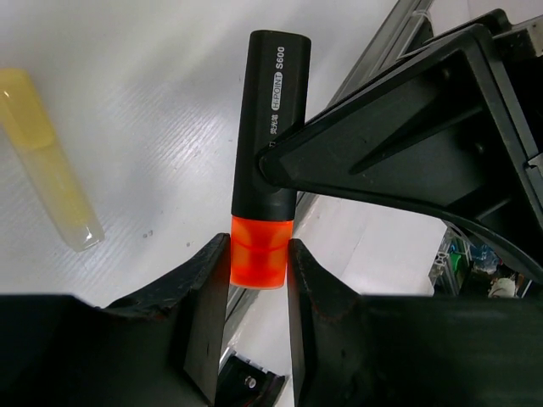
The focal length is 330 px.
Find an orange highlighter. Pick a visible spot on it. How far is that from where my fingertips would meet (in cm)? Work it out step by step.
Where the fingertips would meet: at (257, 243), depth: about 14.9 cm
Orange highlighter: at (277, 57), depth: about 12.6 cm
Forward = object depth - fingertip depth = 12.6 - 14.9 = -2.3 cm
Right of the fingertips: about 0.8 cm
Down from the fingertips: about -7.3 cm
Distance = sqrt(forward^2 + right^2 + down^2) = sqrt((-2.3)^2 + 0.8^2 + (-7.3)^2) = 7.7 cm
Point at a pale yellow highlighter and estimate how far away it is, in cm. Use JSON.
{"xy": [23, 116], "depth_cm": 19.0}
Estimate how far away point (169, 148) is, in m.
0.273
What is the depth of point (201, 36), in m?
0.277
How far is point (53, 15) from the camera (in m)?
0.203
